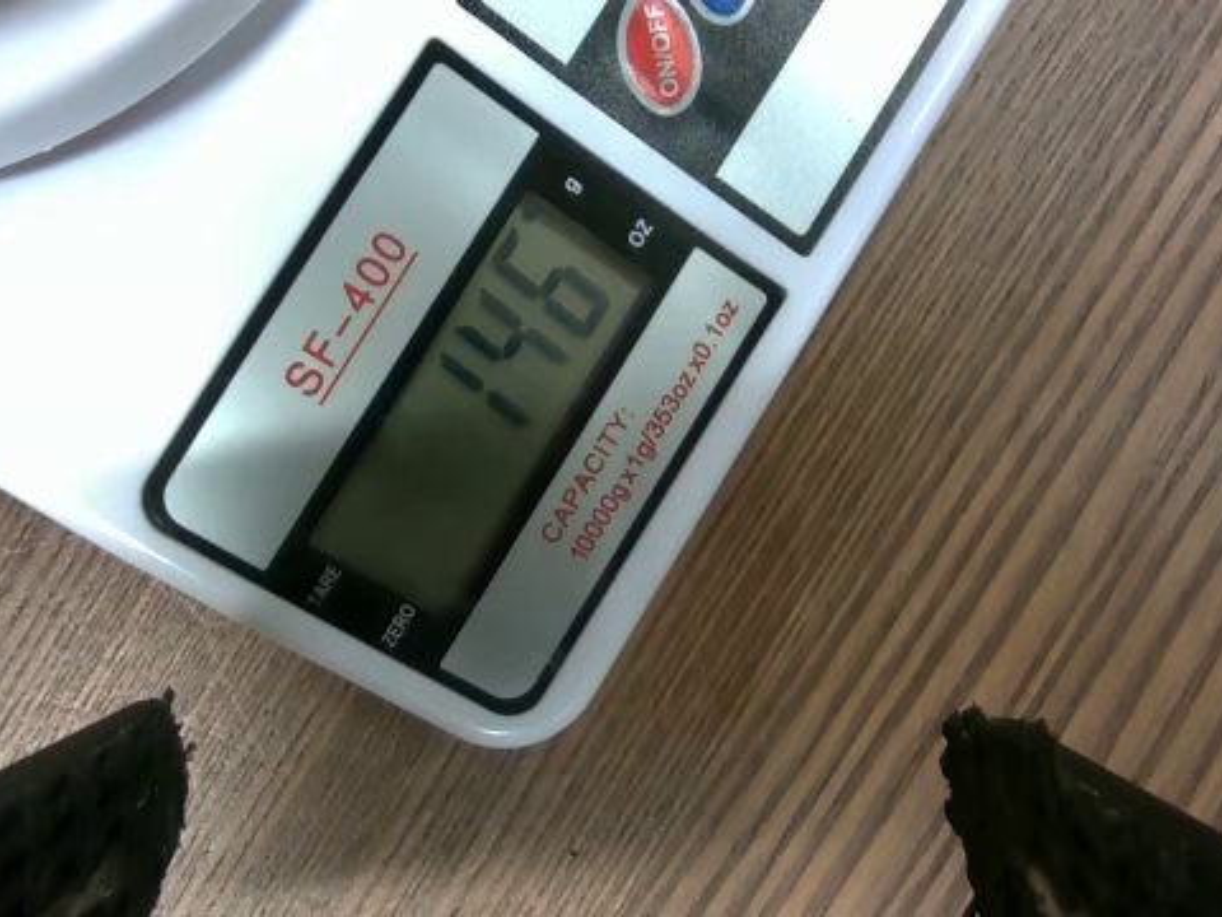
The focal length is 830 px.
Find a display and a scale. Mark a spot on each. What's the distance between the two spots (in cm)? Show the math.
Display: at (423, 508), depth: about 10.4 cm
Scale: at (362, 329), depth: about 10.1 cm
Offset in the image plane: about 2.3 cm
Depth offset = 10.4 - 10.1 = 0.3 cm
Straight-line distance = sqrt(offset in the image plane^2 + depth offset^2) = sqrt(2.3^2 + 0.3^2) = 2.3 cm
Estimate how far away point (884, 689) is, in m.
0.131
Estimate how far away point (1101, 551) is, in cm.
13.4
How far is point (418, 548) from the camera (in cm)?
10.4
